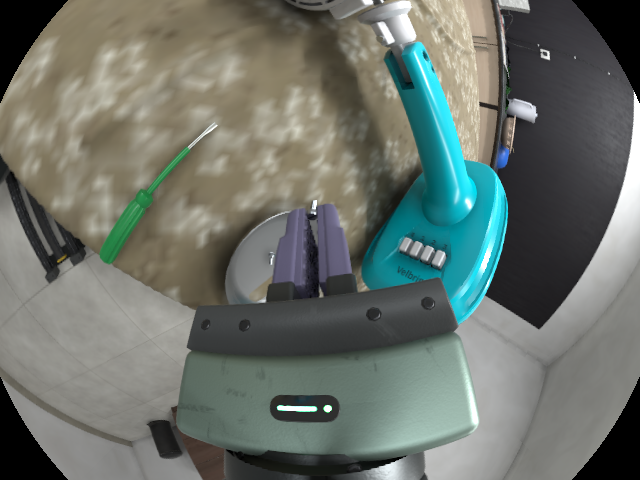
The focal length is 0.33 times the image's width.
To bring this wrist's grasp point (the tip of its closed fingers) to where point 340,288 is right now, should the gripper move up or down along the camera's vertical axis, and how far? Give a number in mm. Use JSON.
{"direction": "down", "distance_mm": 24}

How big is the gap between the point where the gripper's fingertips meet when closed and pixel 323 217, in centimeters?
2.5

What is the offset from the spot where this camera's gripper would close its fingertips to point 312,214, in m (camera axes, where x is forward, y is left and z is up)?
(-0.017, 0.003, 0.008)

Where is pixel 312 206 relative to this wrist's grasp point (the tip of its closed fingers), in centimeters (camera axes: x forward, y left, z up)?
(-1.1, 0.3, 1.3)

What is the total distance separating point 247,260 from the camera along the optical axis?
7.84 inches

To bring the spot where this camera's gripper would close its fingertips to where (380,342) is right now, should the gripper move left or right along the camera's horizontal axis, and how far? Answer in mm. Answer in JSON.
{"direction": "right", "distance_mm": 19}

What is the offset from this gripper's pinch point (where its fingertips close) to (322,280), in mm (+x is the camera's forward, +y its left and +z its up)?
(-50, -2, -22)

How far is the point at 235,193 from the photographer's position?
16.4 cm

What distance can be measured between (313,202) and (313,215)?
0.039ft

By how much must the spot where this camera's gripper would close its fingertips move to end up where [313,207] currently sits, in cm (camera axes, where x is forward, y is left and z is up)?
(-1.2, 0.2, 1.3)

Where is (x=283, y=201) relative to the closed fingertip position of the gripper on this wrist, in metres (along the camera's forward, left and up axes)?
(0.068, 0.034, 0.031)

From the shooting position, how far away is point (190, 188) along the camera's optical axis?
0.135 meters

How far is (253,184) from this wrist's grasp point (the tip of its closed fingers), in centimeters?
8.1

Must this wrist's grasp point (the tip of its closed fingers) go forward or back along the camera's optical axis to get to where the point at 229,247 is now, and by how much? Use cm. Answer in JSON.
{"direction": "forward", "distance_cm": 5.0}

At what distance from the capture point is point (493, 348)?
1.688 m

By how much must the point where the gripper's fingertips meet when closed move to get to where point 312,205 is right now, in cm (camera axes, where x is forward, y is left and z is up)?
(-1.1, 0.3, 1.4)

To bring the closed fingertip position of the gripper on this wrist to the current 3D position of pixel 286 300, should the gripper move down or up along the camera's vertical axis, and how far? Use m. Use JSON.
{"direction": "down", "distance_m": 0.029}

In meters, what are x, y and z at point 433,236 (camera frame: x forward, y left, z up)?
(0.250, -0.151, 0.005)
